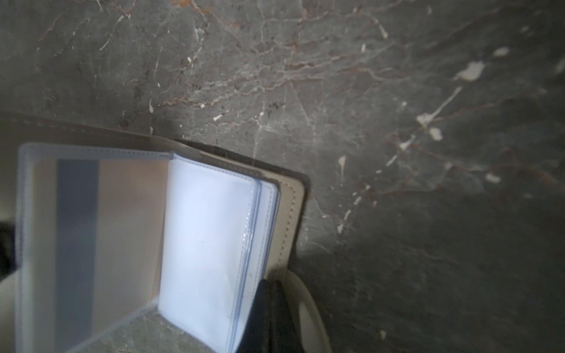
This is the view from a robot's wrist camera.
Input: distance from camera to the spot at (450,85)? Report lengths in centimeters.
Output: 6.7 cm.
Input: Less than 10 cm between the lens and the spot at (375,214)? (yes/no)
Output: Yes.
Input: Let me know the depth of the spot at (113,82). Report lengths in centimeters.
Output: 13.9 cm.
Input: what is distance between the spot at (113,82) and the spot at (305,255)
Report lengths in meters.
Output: 0.165 m.
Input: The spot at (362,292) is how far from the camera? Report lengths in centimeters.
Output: 8.4 cm.
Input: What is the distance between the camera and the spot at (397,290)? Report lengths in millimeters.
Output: 79 mm.
